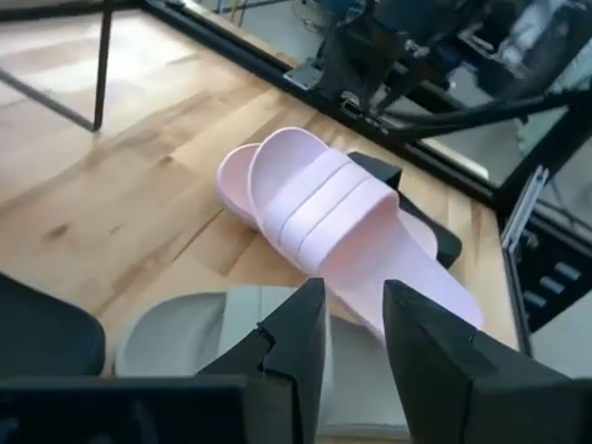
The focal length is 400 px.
Along the tool's pointing axis, how far past the tip is the grey-green slide at 205,333? Roughly is fine. If something is missing from the image, reply 'can't see it'.
14 cm
